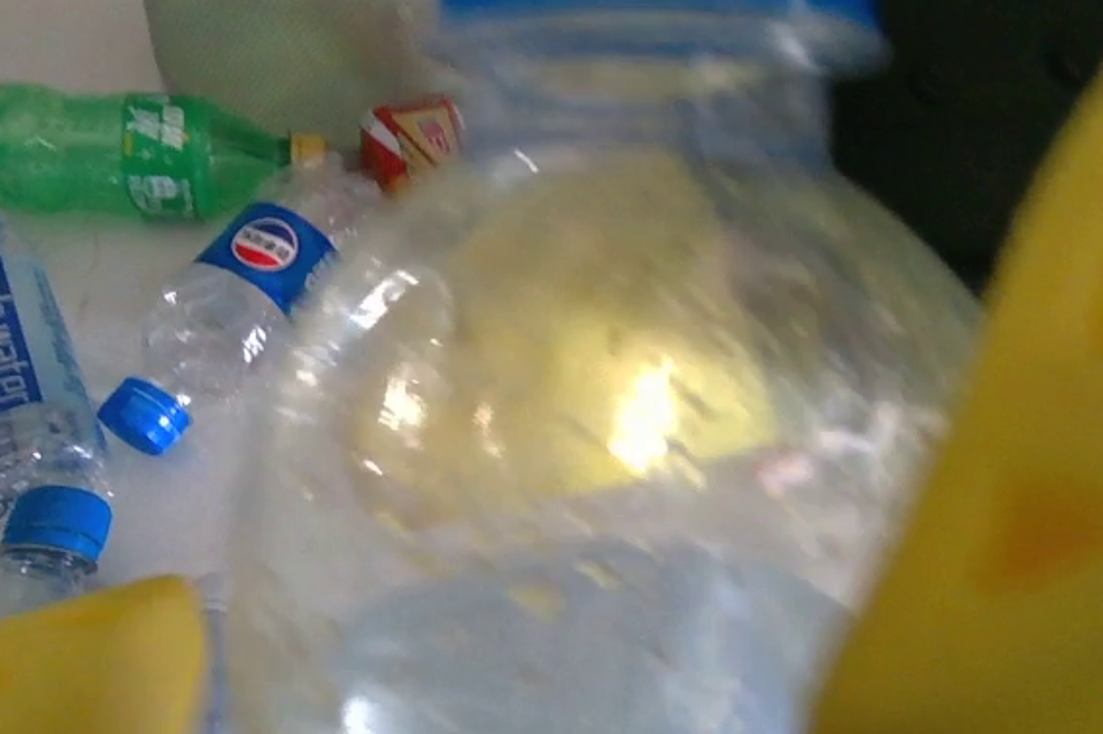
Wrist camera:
> Tell me the distance from the viewpoint to the small bottle near (x=216, y=320).
Options: 12.0 in | 6.8 in
12.0 in
> Tell me the distance from the viewpoint to the blue label near (x=272, y=248).
Options: 24.7 in | 48.2 in | 94.1 in | 12.7 in
12.7 in
> Tell me the distance from the viewpoint to the green bottle near (x=177, y=157).
Options: 28.9 in | 9.8 in | 14.1 in | 20.1 in
14.1 in
> Measure the width of the blue label near (x=272, y=248) from the image.
Options: 0.8 in | 1.7 in
1.7 in
